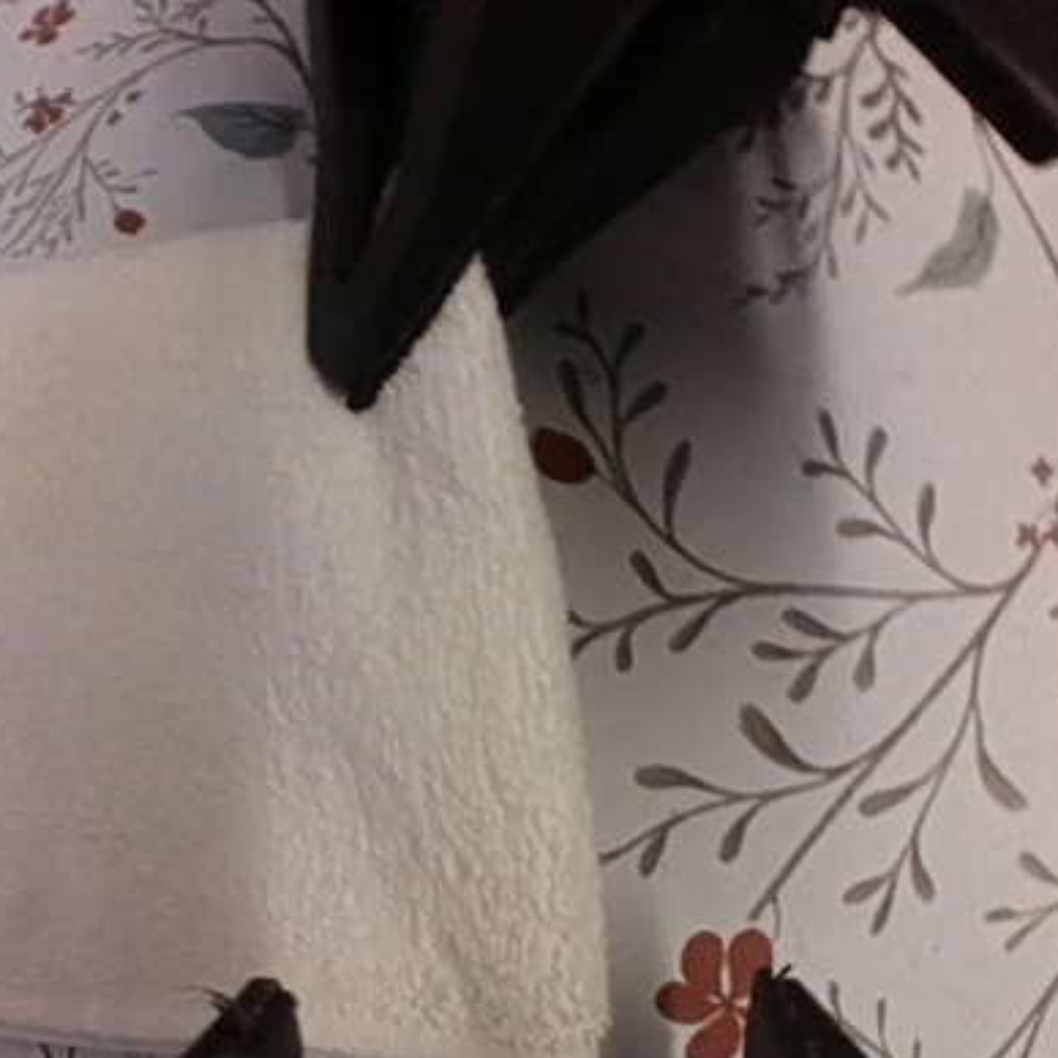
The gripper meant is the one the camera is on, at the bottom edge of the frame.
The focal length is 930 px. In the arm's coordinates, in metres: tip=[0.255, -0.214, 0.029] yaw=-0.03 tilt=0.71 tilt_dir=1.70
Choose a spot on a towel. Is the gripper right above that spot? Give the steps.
Towel: pixel (113, 677)
Going straight down, the gripper lands at: (534, 1006)
Offset right in the picture ≈ -0.065 m
Offset up in the picture ≈ 0.041 m
Picture right, in the arm's axes = (cos(yaw), sin(yaw)) = (cos(-0.03), sin(-0.03)) = (1.000, -0.030)
Picture up, in the arm's axes = (-sin(yaw), cos(yaw)) = (0.030, 1.000)
Move = offset right · picture right + offset up · picture up = -0.065 · (1.000, -0.030) + 0.041 · (0.030, 1.000) = (-0.064, 0.043) m
Target = tip + move = (0.255, -0.214) + (-0.064, 0.043) = (0.191, -0.171) m
Distance to move = √((-0.064)² + 0.043²) = 0.077 m
Lined up (within 0.02 m)? 0.077 ≥ 0.02, so no
